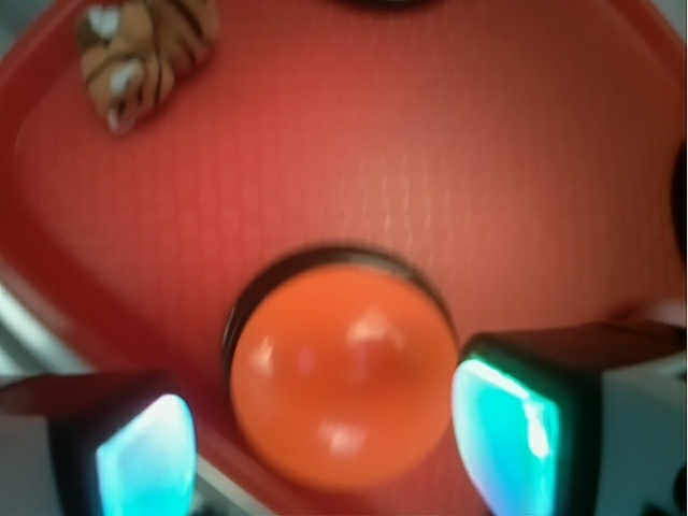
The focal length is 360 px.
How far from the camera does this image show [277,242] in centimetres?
13.4

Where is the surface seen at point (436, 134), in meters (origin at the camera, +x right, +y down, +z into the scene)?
(0.044, -0.051, 0.139)

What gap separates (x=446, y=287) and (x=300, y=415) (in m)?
0.074

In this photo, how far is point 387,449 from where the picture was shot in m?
0.105

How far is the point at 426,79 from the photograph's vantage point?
0.139 metres

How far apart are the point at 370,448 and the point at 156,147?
129 mm

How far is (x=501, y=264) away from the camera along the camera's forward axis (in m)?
0.139

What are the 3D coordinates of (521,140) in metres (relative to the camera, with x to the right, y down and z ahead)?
(0.080, -0.050, 0.141)

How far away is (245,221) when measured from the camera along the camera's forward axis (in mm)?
134

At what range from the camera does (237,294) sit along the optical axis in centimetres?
13.3

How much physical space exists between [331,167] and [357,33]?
0.183 feet

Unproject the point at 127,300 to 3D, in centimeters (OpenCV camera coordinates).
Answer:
(-7.5, 1.4, 13.1)

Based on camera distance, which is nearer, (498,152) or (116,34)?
(116,34)

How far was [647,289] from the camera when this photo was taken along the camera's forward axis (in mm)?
143

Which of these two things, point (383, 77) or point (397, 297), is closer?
point (397, 297)

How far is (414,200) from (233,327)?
0.084 metres

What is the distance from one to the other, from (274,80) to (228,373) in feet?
0.370

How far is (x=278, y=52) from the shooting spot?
0.444 feet

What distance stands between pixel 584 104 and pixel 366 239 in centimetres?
11.3

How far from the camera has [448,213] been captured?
0.454ft

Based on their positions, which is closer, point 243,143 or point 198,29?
point 198,29
